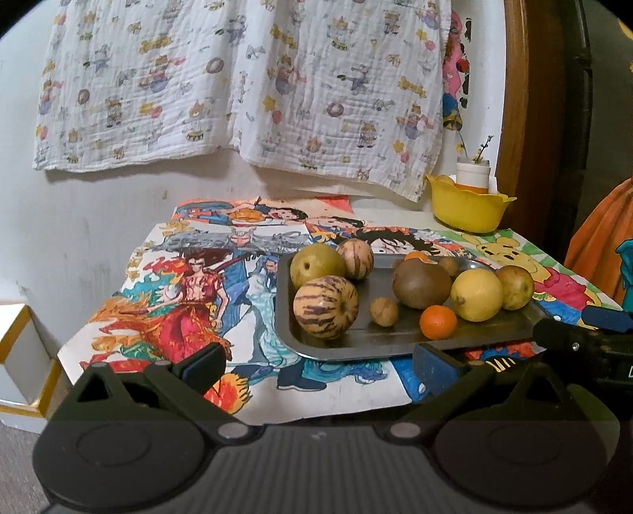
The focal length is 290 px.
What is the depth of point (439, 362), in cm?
10.8
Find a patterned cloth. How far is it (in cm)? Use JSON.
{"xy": [141, 82], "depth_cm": 42.1}
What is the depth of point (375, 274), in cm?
36.3
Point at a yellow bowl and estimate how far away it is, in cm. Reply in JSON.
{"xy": [469, 211], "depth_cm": 54.8}
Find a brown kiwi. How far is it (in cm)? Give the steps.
Position in the image: (420, 284)
Edges: (414, 308), (428, 263)
Size in pixels = sqrt((428 - 414)^2 + (308 - 263)^2) = 47 px
Real size: about 4.6 cm
Distance from the camera = focal length * real size / size in pixels = 290 * 4.6 / 47 = 28.4 cm
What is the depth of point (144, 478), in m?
0.04
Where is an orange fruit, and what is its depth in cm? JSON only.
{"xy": [438, 322], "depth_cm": 23.4}
